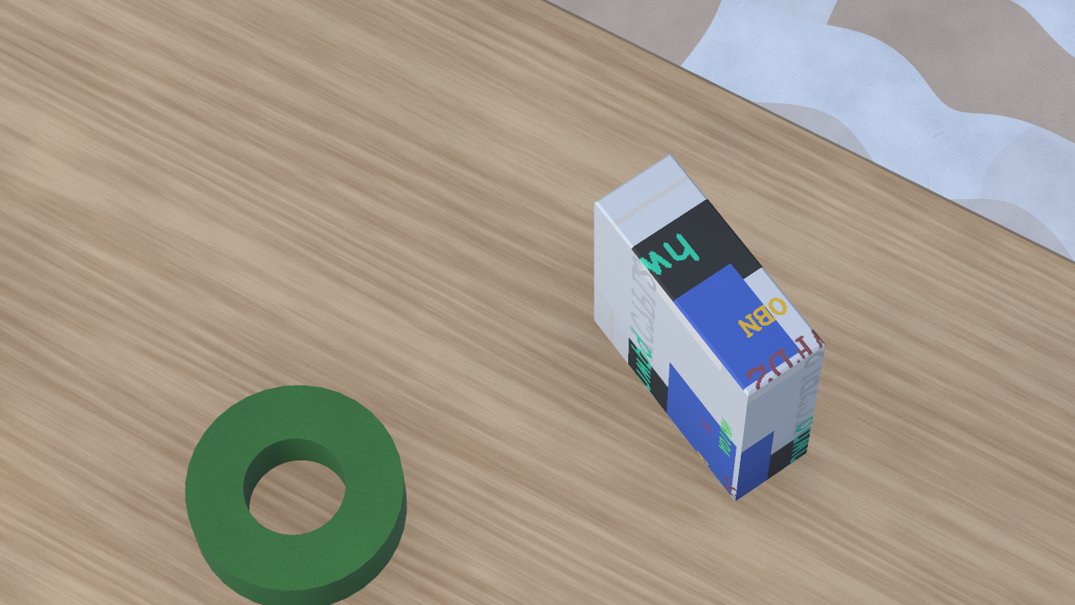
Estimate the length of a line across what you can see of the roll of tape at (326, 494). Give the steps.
Actual span ≈ 6.9 cm
Edge pixels: (186, 494), (406, 494)
Apparent span = 406 - 186 = 220 px
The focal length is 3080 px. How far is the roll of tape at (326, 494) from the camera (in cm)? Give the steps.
Depth = focal length · actual span / apparent span = 3080 · 6.9 / 220 = 96.6 cm
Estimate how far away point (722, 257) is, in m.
0.911
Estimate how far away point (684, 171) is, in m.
0.923
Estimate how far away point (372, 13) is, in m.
1.049
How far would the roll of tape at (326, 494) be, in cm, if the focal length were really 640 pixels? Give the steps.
Depth = focal length · actual span / apparent span = 640 · 6.9 / 220 = 20.1 cm
